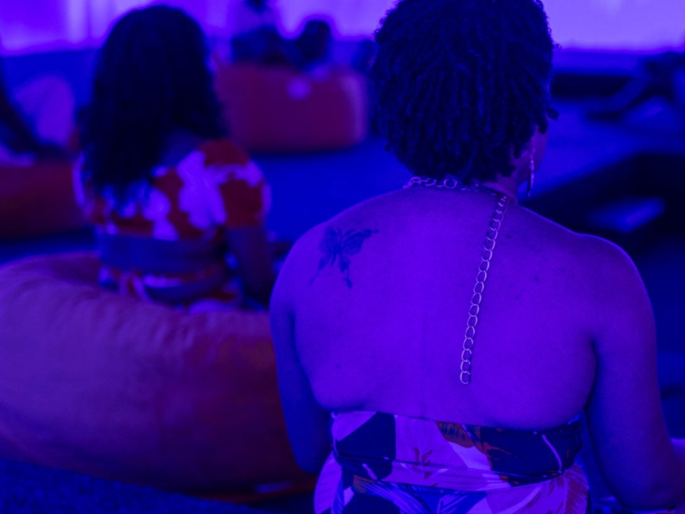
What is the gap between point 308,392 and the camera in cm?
163

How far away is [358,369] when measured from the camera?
1.46 metres

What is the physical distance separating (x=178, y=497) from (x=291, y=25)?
855 cm

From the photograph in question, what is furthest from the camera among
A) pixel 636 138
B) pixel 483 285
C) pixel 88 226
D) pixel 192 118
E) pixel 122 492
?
pixel 636 138

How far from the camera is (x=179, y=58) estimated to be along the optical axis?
2573mm

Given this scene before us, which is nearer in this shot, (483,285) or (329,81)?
(483,285)

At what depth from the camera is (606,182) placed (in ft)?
17.6

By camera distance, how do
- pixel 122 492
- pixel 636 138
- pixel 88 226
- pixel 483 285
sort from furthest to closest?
1. pixel 636 138
2. pixel 88 226
3. pixel 122 492
4. pixel 483 285

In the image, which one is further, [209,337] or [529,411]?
[209,337]

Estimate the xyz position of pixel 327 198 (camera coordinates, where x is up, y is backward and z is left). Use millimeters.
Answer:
(231, -5130, 55)

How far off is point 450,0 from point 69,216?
3606mm

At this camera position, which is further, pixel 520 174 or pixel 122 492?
pixel 122 492

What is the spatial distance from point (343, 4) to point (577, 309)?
9158 millimetres

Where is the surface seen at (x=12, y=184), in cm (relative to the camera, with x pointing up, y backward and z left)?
(25, -467, 116)

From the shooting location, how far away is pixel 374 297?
1.44 meters

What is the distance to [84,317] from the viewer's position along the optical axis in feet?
8.43

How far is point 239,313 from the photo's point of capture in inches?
101

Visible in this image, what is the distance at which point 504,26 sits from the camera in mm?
1393

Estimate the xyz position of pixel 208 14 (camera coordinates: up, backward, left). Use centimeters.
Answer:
(192, -1045, 105)

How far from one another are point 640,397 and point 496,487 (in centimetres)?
19

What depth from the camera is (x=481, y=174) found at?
144 cm

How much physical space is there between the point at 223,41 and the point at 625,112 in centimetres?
361

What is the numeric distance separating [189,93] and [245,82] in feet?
11.9
